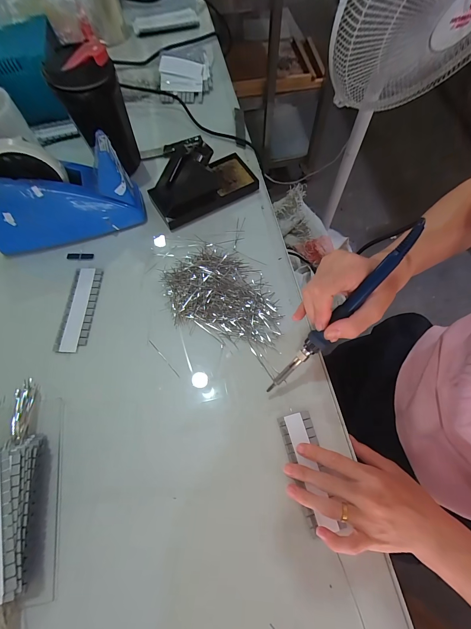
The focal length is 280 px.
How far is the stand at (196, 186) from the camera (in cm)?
42.1
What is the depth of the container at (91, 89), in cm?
39.8
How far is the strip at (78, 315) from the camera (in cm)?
38.2
